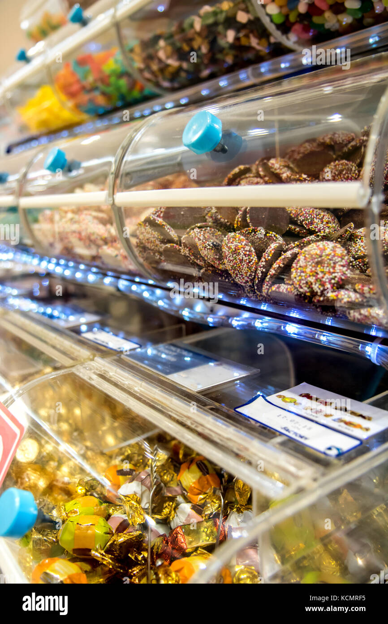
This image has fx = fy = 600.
| depth to the chocolate disc with sprinkles at 320,268 (cm) | 42 |
| depth to the surface at 88,522 (cm) | 49 |
| depth to the surface at 71,536 (cm) | 48 |
| depth to the surface at 155,155 (cm) | 58 |
| depth to the surface at 170,403 (cm) | 48 |
| est. distance the surface at 71,536 to the chocolate disc with sprinkles at 320,268 (cm) | 29 |
| the surface at 155,155 distance from the surface at 88,522 (cm) | 34 |
